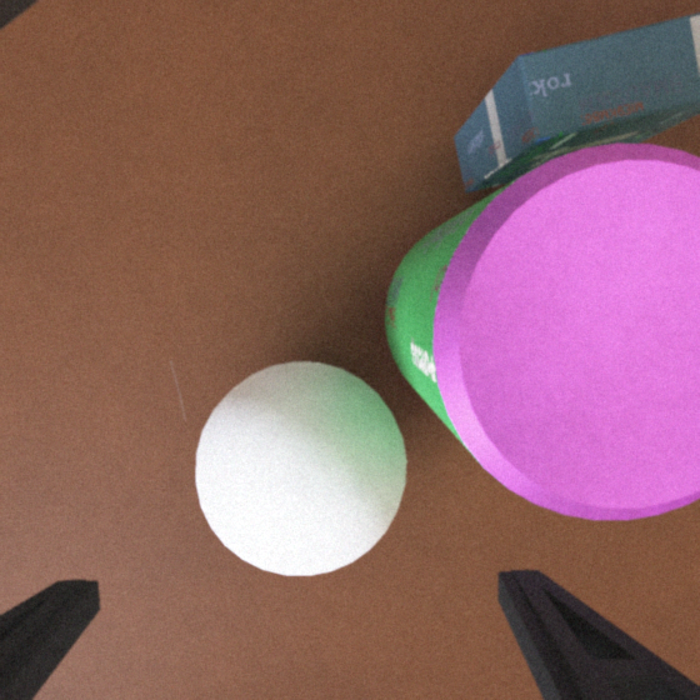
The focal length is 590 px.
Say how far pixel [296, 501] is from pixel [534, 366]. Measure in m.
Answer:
About 0.08m.
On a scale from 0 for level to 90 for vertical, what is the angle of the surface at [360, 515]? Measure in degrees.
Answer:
About 36 deg.
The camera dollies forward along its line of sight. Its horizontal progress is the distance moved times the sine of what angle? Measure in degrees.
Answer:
About 6 deg.
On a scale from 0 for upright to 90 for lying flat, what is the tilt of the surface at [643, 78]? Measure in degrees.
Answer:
About 90 deg.
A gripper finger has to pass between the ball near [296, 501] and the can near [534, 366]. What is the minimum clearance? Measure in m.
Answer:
About 0.01m.
